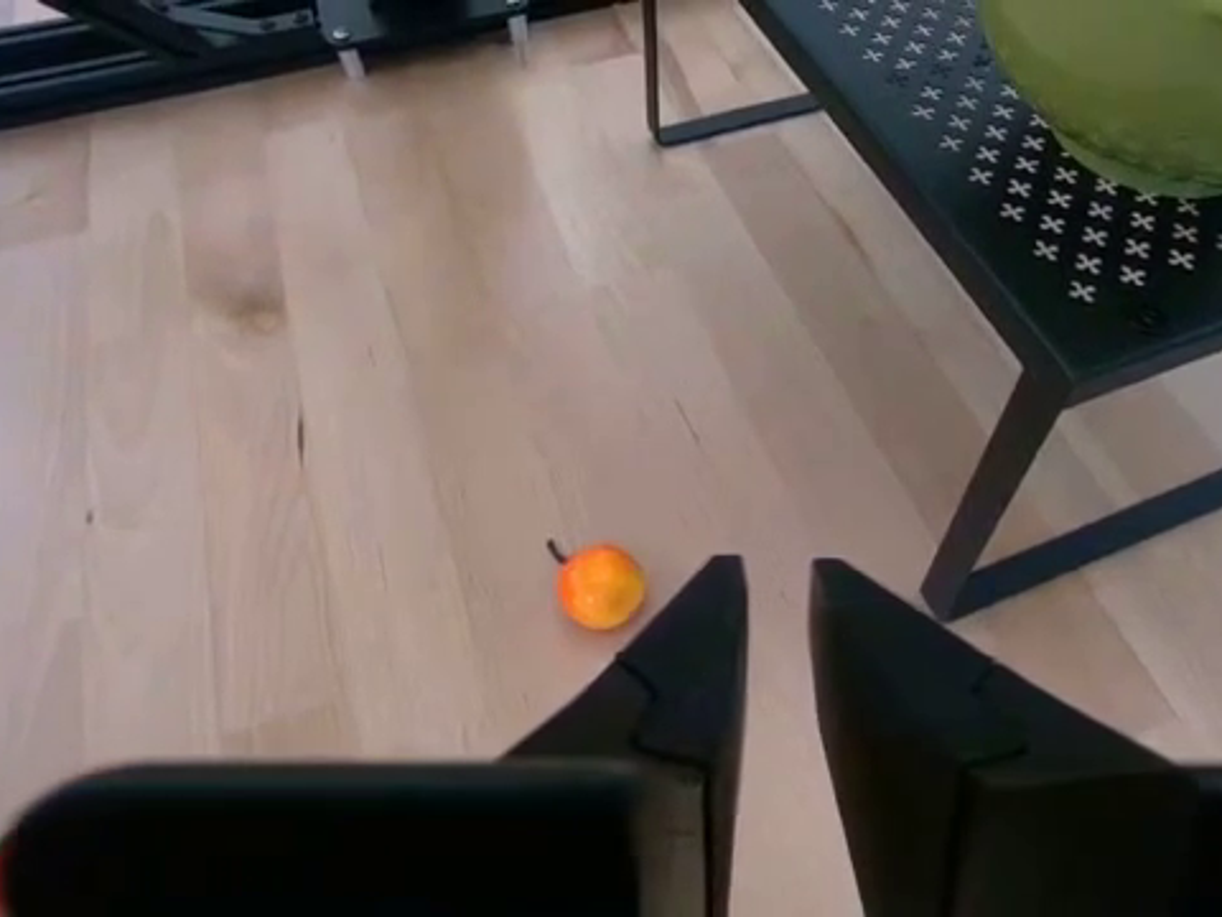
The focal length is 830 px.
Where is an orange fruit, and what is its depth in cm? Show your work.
Location: (602, 587)
Edges: (556, 585), (645, 585)
Size in pixels = 645 − 556 = 89 px
Physical size ≈ 3.3 cm
Depth = focal length × physical size ÷ size in pixels = 830 × 3.3 ÷ 89 = 30.8 cm
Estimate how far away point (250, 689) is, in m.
0.31
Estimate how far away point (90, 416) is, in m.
0.37
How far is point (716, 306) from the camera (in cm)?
41.3
